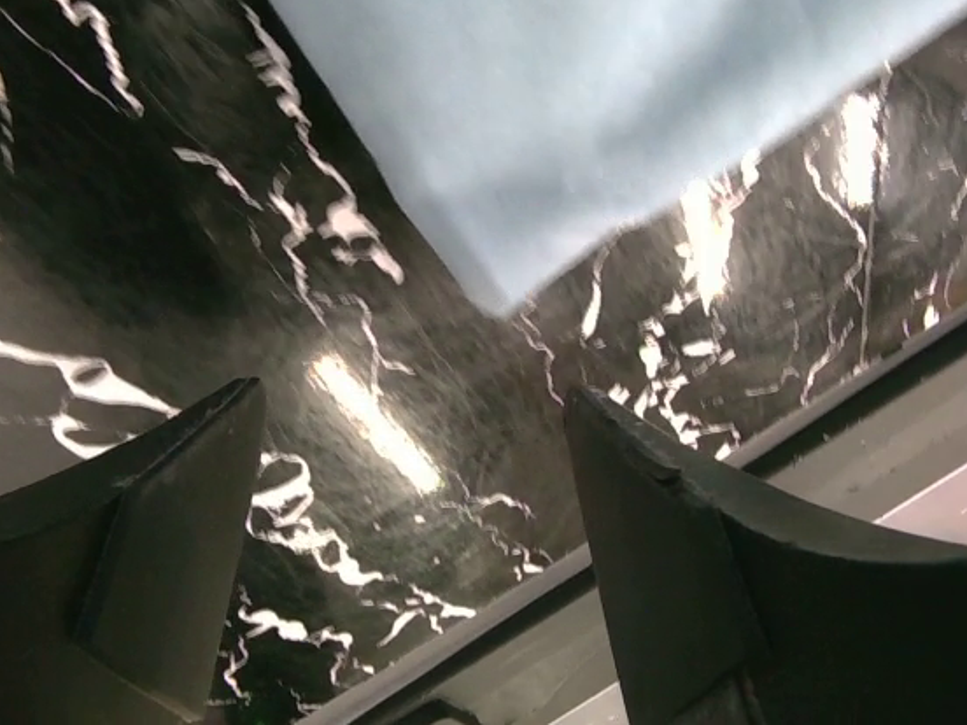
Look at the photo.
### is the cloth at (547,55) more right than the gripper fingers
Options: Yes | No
Yes

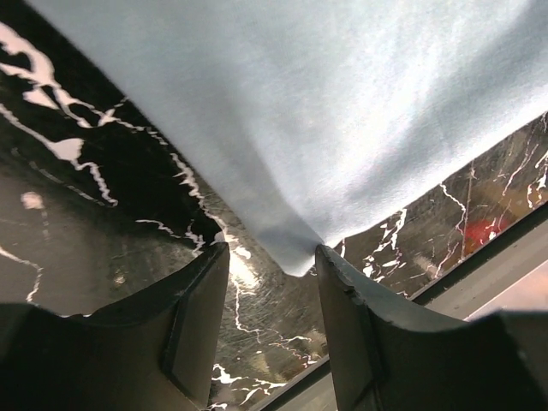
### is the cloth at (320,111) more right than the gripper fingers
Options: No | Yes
Yes

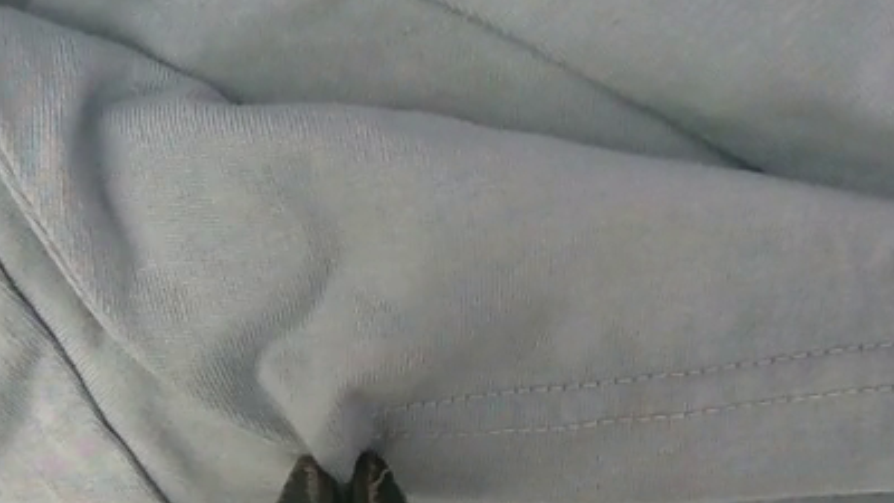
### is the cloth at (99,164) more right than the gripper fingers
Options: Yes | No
No

